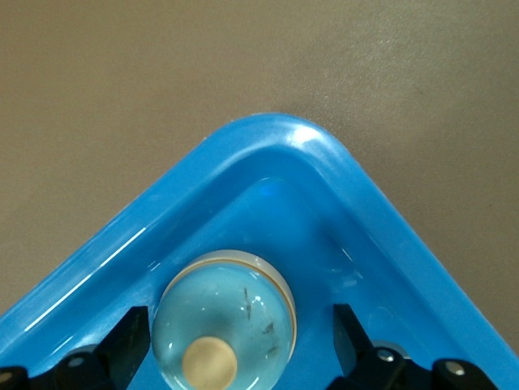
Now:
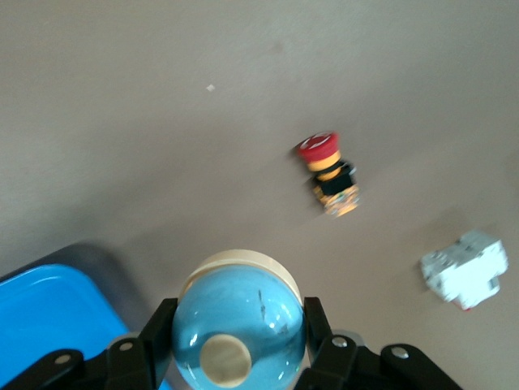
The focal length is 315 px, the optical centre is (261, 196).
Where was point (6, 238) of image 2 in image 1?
[154, 127]
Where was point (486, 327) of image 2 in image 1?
out of view
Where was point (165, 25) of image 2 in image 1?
out of view
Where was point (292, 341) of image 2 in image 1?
moved
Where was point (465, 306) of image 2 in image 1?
out of view
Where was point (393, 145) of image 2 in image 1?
out of view
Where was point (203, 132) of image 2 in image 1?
out of view
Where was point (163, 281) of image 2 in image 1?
[464, 164]
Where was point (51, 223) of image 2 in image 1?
[225, 79]
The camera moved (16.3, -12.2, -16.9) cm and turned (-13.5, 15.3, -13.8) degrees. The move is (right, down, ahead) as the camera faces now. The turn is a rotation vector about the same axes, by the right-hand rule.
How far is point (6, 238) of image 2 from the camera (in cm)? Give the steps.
Same point in image 1: (154, 127)
Lens distortion: small
Without the rotation = (154, 127) rotated by (13.5, -15.3, 13.8) degrees = (67, -16)
Disparity in y = -16 - 238 = -254 px
Pixels from centre = -16 - 196 = -212 px
Depth = (focal length * move down - pixels from centre * move ahead) / disparity = (315 * (-12.2) - (-212) * (-16.9)) / (-254) = (-3843 - 3582.8) / (-254) = -7425.8 / (-254) = 29.2 cm
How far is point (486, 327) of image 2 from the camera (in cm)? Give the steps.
Same point in image 1: out of view, so can't triangulate
Depth by eye ≈ 42.4 cm
